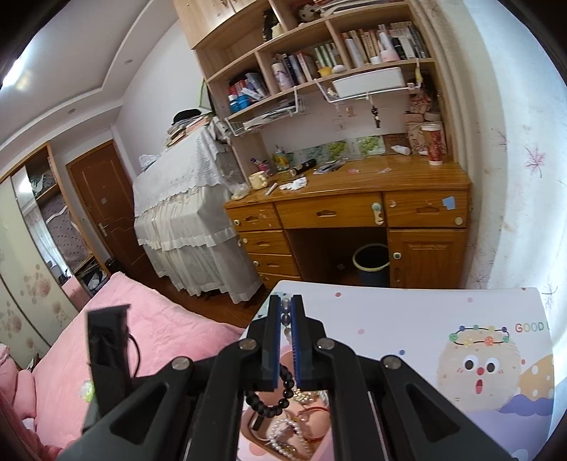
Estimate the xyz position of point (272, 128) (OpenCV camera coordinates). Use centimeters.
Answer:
(-8.1, -77.8, 131.8)

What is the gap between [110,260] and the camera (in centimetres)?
239.6

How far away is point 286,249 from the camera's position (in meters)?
1.153

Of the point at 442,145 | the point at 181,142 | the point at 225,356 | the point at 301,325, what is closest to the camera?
the point at 225,356

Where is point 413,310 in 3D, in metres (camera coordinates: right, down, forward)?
(0.248, 0.128, 0.351)

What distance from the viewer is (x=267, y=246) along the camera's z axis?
3.985ft

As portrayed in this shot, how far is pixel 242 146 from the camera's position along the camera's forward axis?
4.135 feet

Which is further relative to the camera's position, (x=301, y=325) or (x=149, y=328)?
(x=149, y=328)

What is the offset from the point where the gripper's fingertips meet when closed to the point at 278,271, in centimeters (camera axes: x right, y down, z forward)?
(-4.1, 12.6, 117.7)

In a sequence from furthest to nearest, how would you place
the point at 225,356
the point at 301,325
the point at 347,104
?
the point at 347,104 → the point at 301,325 → the point at 225,356

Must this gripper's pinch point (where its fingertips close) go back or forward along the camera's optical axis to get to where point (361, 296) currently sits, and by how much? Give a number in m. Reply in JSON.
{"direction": "forward", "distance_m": 0.305}

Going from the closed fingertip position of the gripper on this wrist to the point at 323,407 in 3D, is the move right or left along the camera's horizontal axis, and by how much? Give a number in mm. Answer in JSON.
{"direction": "right", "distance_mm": 60}

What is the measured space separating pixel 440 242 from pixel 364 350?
0.627m

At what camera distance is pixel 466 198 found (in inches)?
21.43

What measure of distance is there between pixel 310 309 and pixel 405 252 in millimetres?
573

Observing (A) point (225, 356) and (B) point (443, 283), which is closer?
(A) point (225, 356)

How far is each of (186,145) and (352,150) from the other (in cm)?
106.6

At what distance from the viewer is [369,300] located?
0.417 meters

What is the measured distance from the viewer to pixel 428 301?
34.9 cm

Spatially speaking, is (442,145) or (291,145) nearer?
(442,145)

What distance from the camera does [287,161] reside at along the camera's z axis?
1.368 m

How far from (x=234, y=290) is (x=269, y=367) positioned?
1431 millimetres

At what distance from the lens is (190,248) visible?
4.952 feet

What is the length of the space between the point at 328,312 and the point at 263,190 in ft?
2.736

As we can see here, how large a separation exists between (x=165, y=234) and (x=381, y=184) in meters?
1.543

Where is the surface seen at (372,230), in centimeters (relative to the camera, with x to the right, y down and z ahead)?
(54.1, -8.5, 125.7)

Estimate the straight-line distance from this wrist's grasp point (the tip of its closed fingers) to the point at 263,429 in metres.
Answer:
0.291
